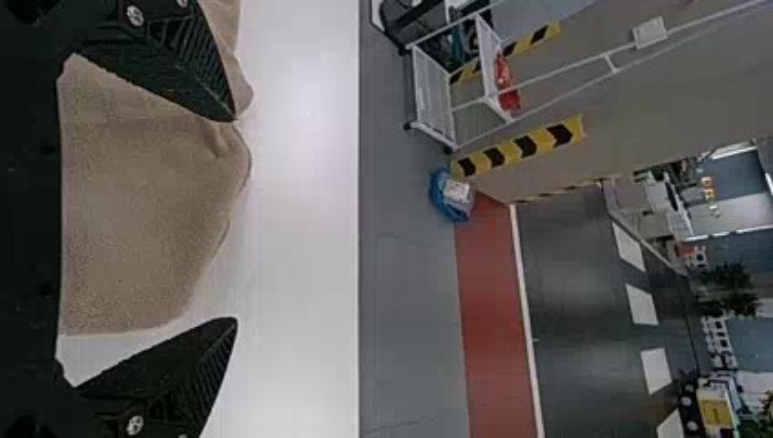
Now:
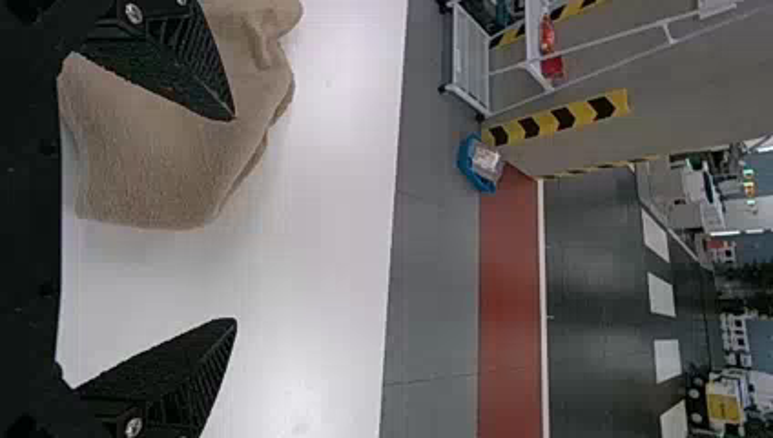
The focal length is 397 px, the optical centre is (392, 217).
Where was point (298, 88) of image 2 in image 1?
[253, 161]
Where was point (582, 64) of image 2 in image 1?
[535, 97]
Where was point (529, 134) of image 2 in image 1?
[495, 163]
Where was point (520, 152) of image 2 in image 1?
[488, 181]
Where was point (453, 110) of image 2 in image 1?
[420, 146]
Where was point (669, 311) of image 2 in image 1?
[652, 320]
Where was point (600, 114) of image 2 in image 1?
[559, 140]
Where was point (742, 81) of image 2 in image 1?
[682, 103]
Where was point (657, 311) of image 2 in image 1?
[640, 321]
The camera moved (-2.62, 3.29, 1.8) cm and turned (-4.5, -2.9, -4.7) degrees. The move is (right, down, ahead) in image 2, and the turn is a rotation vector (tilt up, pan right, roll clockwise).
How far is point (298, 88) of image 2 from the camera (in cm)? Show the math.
Match in image 1: (253, 161)
Lens distortion: small
Without the rotation = (253, 161) rotated by (4.5, 2.9, 4.7) degrees = (280, 120)
Shift in y = 120 - 88 = 32 px
Pixels from centre = 120 - 217 = -97 px
Depth = (focal length · move down - pixels from centre · move ahead) / shift = (397 · 3.29 - (-97) · 1.8) / 32 = (1306.13 - (-174.6)) / 32 = 1480.73 / 32 = 46.3 cm
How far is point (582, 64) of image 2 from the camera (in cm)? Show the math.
Match in image 1: (535, 97)
Lens distortion: small
Without the rotation = (535, 97) rotated by (4.5, 2.9, 4.7) degrees = (574, 73)
Shift in y = 73 - 64 = 9 px, too small to triangulate
Depth ≈ 206.9 cm
